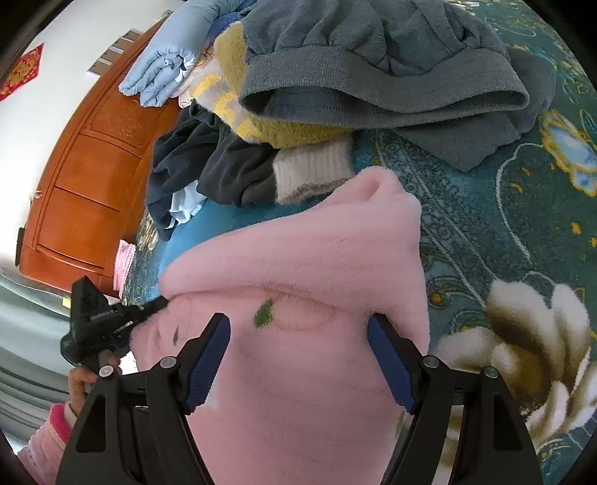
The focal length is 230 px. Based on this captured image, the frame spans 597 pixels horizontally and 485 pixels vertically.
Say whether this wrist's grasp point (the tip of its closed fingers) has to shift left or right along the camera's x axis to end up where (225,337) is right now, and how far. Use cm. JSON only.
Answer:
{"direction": "left", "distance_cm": 3.8}

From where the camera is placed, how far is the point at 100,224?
68.5 cm

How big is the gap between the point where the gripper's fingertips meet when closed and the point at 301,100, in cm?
16.2

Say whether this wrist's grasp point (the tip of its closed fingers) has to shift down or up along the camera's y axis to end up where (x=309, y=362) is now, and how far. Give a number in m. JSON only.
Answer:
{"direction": "down", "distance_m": 0.020}

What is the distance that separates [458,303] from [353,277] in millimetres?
70

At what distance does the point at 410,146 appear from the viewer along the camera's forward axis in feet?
0.52

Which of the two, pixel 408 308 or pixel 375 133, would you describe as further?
pixel 375 133

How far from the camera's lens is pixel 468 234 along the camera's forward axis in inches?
4.59

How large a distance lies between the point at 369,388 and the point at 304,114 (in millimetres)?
191

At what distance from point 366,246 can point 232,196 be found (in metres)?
0.20

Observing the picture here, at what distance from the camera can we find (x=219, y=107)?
0.23m

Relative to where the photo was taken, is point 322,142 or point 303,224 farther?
point 322,142

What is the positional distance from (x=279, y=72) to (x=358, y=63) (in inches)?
2.24

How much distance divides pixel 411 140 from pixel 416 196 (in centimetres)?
4.5

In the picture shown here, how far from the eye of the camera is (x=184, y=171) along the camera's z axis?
0.32 meters

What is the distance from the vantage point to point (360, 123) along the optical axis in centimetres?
15.0

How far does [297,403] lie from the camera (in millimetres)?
109

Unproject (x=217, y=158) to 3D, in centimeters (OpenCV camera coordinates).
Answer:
(-10.2, -12.5, 26.3)

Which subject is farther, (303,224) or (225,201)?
(225,201)

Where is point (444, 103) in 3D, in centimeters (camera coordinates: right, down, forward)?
(10.2, -10.6, 10.8)

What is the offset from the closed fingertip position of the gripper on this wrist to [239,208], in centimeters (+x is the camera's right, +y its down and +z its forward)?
(-7.9, -10.1, 17.0)

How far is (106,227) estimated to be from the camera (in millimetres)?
707

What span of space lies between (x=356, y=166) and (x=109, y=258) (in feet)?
3.32

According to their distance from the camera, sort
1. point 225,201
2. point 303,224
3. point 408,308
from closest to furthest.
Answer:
point 408,308 → point 303,224 → point 225,201

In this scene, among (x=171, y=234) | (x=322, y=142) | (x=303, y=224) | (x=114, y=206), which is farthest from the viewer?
(x=114, y=206)

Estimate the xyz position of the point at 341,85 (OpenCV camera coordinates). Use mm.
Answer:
(29, -112, 119)

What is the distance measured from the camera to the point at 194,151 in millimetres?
318
